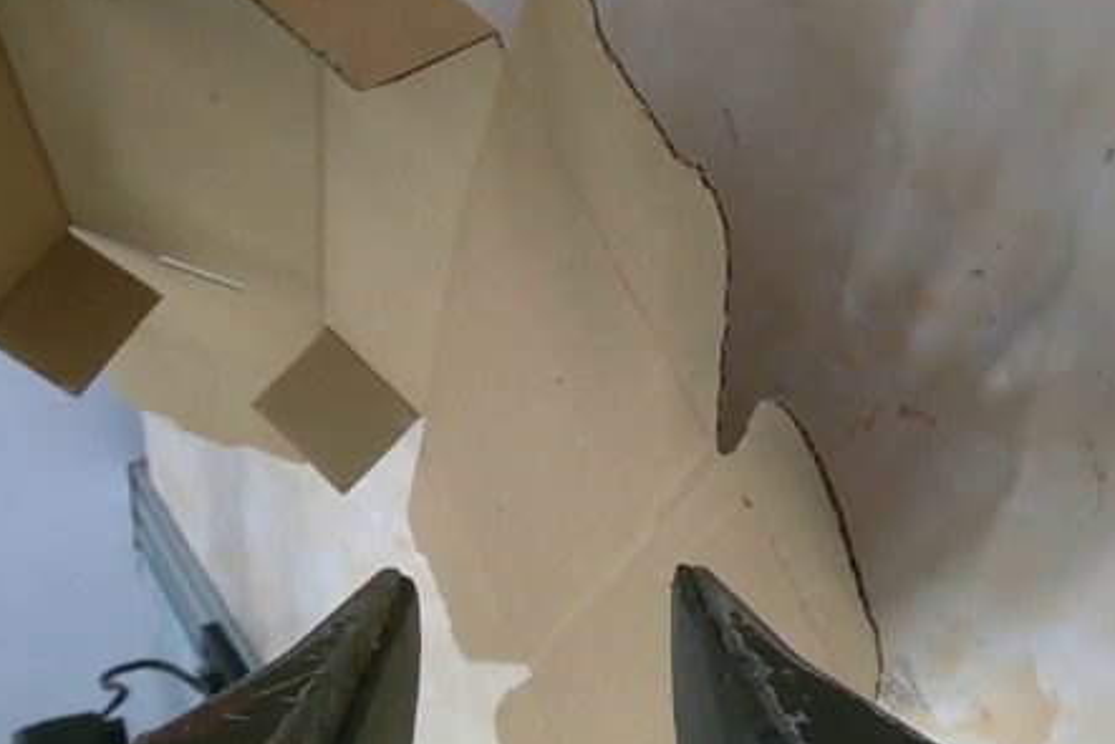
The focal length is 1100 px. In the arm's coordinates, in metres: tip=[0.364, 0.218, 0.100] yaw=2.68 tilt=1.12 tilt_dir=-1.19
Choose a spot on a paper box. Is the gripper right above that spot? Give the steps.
Paper box: at (278, 197)
Going straight down, the gripper lands at: (948, 498)
Error right in the image ~ -0.207 m
Error up in the image ~ 0.051 m
Image right, in the arm's axes = (cos(yaw), sin(yaw)) = (cos(2.68), sin(2.68)) = (-0.895, 0.445)
Image up, in the arm's axes = (-sin(yaw), cos(yaw)) = (-0.445, -0.895)
Move = error right * image right + error up * image up = -0.207 * (-0.895, 0.445) + 0.051 * (-0.445, -0.895) = (0.163, -0.138) m
New position = tip + move = (0.364, 0.218) + (0.163, -0.138) = (0.527, 0.080) m
Length of the move = sqrt(0.163**2 + (-0.138)**2) = 0.214 m
Lined up (within 0.02 m)? 0.214 >= 0.02, so no
